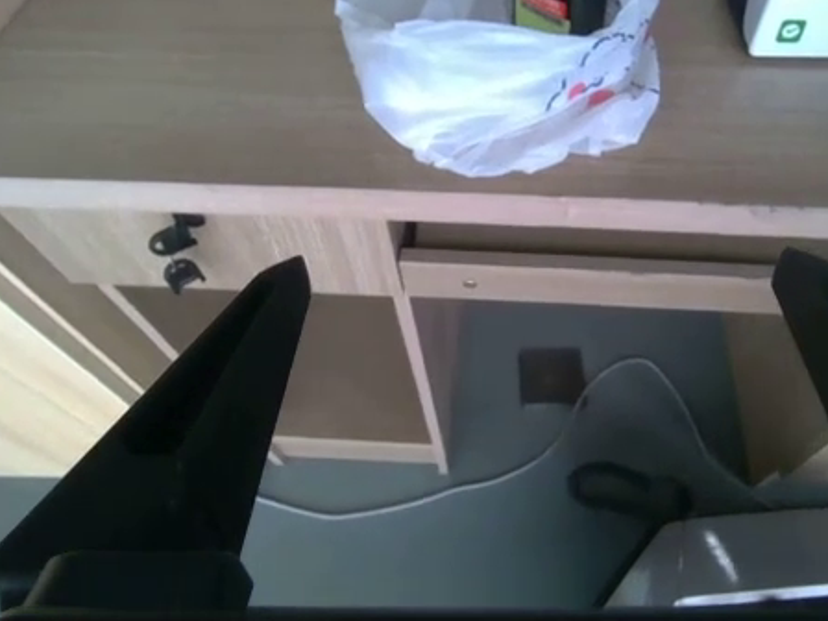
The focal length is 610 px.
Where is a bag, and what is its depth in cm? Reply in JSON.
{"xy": [496, 95], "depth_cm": 34.8}
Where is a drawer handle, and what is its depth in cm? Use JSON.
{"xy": [172, 241], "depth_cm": 42.7}
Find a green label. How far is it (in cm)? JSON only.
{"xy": [791, 28], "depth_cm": 43.8}
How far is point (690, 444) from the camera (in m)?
1.00
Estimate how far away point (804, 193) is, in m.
0.39
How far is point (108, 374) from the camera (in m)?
0.64
